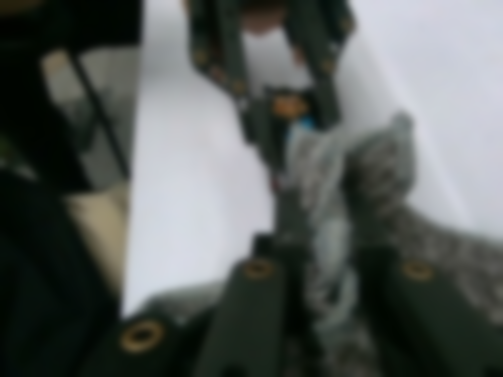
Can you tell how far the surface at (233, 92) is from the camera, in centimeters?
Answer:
17.0cm
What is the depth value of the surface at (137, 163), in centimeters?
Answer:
25.6cm
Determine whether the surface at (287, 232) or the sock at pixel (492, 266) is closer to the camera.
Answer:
The surface at (287, 232)
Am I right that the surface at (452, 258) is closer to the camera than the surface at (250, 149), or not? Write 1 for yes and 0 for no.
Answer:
1
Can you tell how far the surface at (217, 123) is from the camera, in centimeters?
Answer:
26.5cm
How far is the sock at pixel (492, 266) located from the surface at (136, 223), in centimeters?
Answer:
19.6cm
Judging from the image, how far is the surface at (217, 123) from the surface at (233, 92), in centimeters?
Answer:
9.7cm
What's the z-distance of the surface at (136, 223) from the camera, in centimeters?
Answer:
22.7cm
